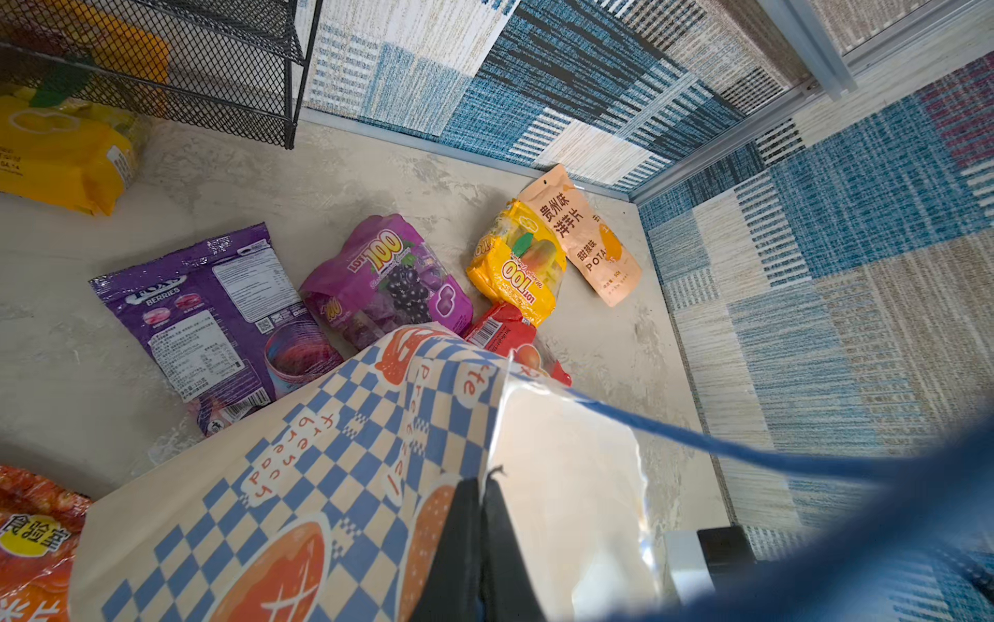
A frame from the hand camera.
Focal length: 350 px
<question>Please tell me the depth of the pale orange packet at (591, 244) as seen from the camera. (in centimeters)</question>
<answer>63.8</answer>
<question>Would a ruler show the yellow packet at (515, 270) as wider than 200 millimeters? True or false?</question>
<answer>false</answer>
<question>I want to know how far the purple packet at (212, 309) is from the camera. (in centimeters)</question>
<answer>31.1</answer>
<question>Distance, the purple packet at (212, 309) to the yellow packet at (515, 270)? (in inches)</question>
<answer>13.6</answer>
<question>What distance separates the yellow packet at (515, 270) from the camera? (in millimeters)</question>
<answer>493</answer>
